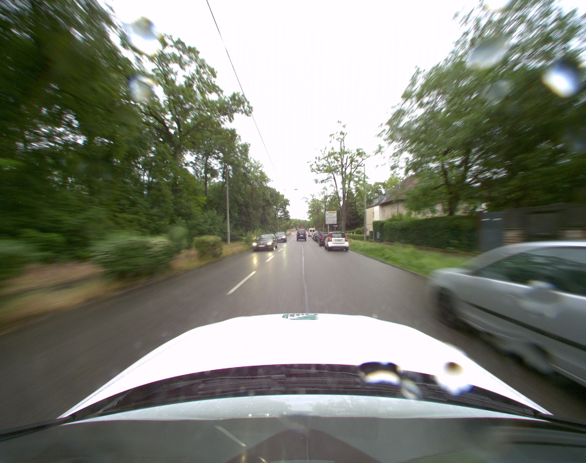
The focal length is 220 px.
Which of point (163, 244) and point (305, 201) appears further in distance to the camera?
point (305, 201)

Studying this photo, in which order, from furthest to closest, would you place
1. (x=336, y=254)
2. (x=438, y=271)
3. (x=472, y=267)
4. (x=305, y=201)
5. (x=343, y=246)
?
(x=305, y=201), (x=343, y=246), (x=336, y=254), (x=438, y=271), (x=472, y=267)

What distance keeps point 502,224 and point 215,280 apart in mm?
11799

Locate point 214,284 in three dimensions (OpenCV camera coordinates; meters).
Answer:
(-2.48, 1.60, 6.59)

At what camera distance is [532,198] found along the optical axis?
9431 millimetres

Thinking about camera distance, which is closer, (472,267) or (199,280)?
(472,267)

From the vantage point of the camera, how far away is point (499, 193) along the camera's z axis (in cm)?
985

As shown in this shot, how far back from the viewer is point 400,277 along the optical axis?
716 cm

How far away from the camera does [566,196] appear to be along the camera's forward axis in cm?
803

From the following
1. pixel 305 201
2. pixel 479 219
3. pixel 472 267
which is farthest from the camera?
pixel 305 201

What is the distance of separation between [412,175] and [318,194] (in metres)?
38.0

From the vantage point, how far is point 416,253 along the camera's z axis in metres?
9.38

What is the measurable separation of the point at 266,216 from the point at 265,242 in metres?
47.8

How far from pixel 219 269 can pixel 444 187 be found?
53.6ft

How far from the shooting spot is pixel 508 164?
30.3ft

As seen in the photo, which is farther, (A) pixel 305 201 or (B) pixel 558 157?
(A) pixel 305 201

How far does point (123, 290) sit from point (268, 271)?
4432 millimetres

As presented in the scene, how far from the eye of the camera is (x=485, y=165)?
10.5 m

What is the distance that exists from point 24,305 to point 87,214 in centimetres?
1073

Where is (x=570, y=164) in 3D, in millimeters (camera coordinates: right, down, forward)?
(8488, -2027, 6793)

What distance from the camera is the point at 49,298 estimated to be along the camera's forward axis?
4.73 meters

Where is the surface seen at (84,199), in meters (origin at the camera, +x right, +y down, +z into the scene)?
(-12.17, -1.71, 12.55)

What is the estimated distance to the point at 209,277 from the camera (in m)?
7.69
